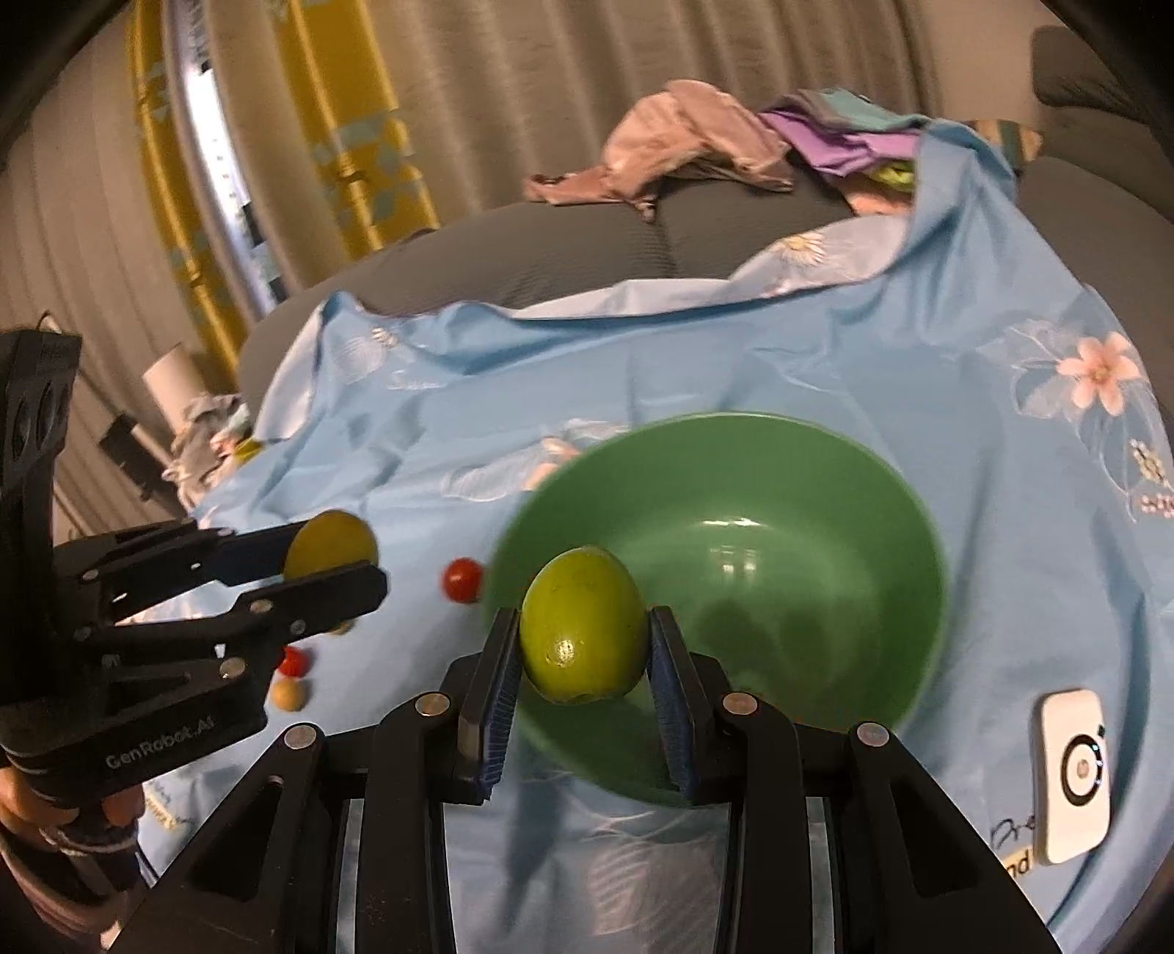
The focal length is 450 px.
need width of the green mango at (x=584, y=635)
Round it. approximately 3 centimetres
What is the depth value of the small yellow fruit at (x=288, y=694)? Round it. approximately 25 centimetres
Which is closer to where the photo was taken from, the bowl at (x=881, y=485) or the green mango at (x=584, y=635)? the green mango
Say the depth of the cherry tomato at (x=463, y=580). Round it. approximately 28 centimetres
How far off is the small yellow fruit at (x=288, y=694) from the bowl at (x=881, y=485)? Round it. approximately 39 centimetres
